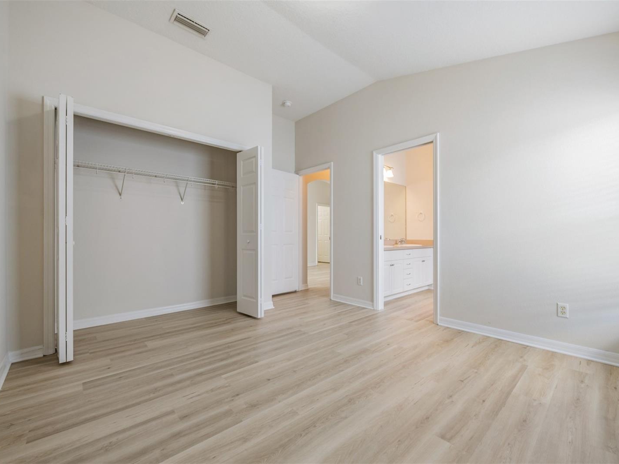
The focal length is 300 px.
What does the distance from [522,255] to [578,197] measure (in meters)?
0.65

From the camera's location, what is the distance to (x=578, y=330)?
2422 millimetres

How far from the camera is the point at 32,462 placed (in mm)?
1395

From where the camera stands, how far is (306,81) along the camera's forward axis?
401 cm

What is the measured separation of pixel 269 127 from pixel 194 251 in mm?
1993

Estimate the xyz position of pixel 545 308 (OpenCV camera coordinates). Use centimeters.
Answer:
(213, 69, 259)

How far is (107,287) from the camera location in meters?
3.45

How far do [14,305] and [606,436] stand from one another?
4.01 meters

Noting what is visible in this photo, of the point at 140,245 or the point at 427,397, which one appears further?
the point at 140,245

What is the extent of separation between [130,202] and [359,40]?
3.13 m

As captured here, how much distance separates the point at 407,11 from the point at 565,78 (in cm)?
149

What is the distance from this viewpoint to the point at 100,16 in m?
2.89

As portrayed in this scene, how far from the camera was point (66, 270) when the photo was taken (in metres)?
2.38

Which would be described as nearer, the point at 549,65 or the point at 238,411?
the point at 238,411

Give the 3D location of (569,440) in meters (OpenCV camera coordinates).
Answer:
(1.31, 1.05, 1.44)

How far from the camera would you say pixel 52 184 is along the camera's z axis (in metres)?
2.64

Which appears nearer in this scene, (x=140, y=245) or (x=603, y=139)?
(x=603, y=139)

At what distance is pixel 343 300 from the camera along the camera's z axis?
174 inches

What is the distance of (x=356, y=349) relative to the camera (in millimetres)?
2628

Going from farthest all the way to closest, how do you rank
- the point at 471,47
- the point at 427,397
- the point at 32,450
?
the point at 471,47 → the point at 427,397 → the point at 32,450

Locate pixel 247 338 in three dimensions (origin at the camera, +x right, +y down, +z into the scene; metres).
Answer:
(-0.59, 1.04, 2.95)

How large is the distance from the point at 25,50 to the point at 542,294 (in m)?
4.88

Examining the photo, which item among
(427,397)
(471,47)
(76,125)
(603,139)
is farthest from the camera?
(76,125)
